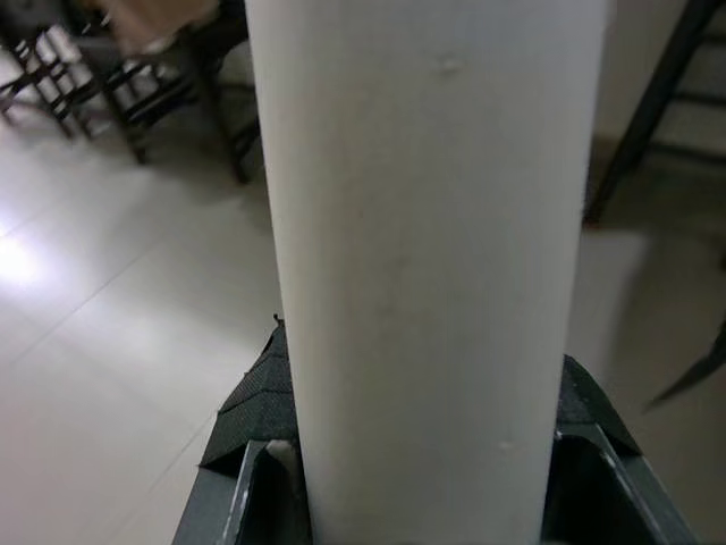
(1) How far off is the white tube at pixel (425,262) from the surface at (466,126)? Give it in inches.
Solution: Somewhere around 0.6 inches.
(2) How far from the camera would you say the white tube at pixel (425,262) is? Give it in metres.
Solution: It's 0.053 metres away.
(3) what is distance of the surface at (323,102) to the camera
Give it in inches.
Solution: About 2.0 inches from the camera.
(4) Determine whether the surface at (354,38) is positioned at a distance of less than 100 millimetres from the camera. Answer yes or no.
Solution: Yes.
